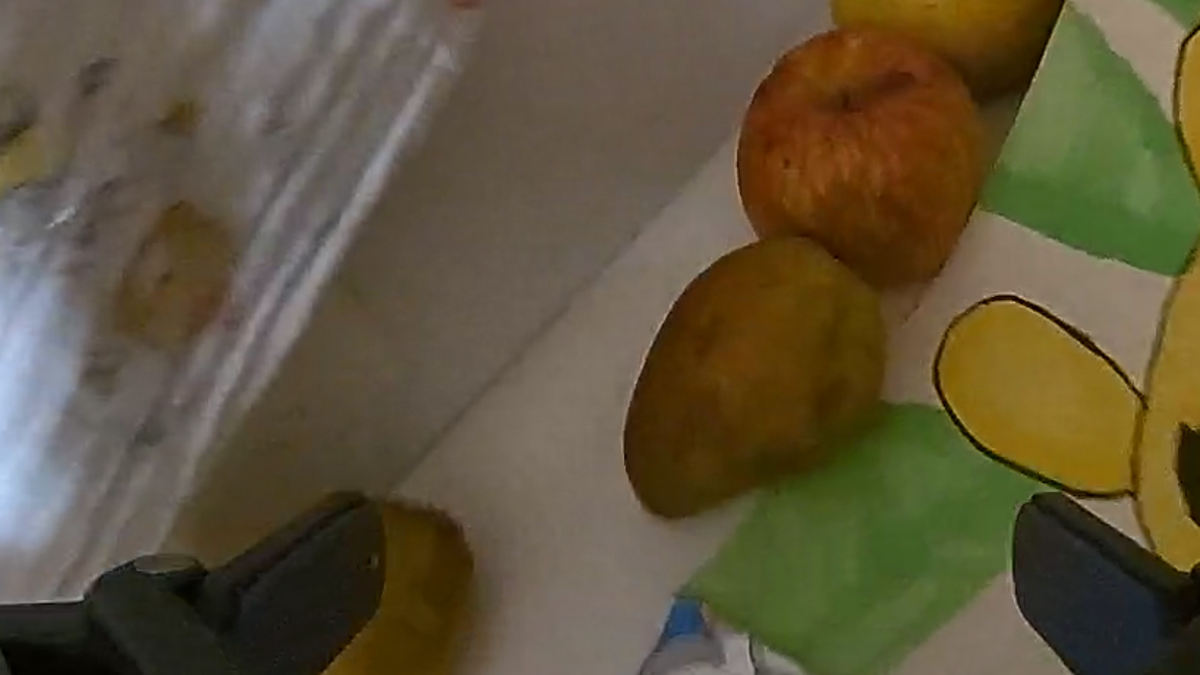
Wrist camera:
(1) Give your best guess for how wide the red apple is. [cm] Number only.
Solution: 6.3
